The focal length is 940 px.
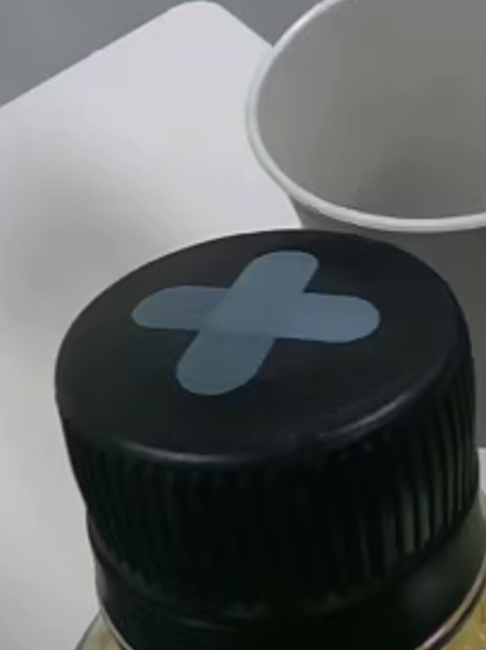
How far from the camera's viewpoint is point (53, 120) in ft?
3.104

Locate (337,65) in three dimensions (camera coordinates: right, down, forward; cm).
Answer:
(5.4, -14.8, 53.9)

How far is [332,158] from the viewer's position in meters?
0.560

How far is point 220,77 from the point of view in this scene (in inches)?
35.89

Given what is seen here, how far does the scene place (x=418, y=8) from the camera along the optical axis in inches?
21.09

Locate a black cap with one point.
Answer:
[275,453]

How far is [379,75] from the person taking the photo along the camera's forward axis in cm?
55.8

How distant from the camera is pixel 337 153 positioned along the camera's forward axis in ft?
1.848

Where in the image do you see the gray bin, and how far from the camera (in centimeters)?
(465, 167), 61.3 centimeters

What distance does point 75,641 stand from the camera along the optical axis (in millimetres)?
584

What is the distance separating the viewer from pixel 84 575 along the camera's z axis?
0.612 m
